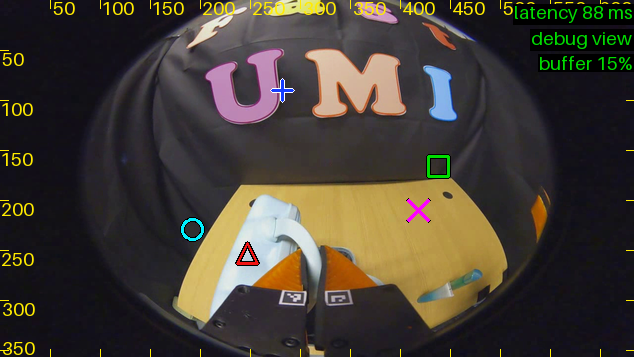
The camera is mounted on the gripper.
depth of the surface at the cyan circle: 0.667 metres
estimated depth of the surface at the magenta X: 0.487 metres
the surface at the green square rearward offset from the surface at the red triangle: 0.467 metres
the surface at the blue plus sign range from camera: 0.419 metres
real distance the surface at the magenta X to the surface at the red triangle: 0.565 metres
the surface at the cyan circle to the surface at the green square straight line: 1.369 metres
